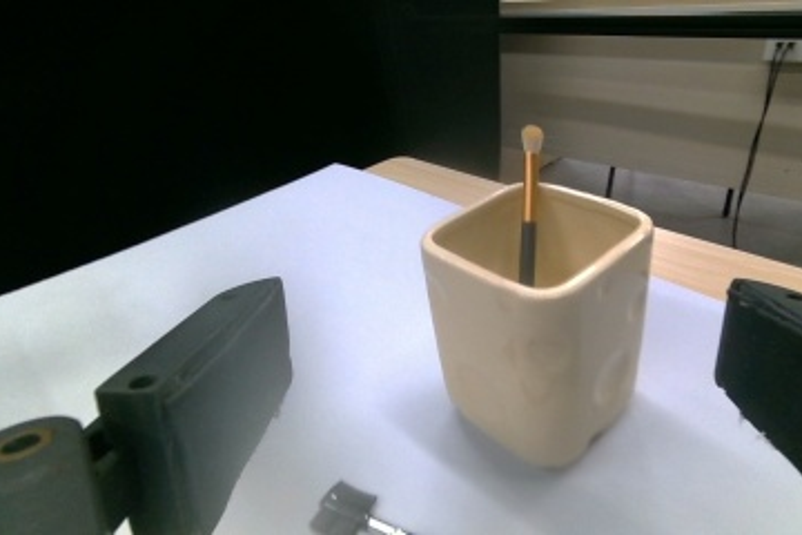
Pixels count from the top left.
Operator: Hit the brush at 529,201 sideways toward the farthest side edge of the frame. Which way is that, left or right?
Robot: Left
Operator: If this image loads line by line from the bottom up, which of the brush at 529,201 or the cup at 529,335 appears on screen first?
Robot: The cup
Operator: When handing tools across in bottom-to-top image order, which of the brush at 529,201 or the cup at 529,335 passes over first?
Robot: The cup
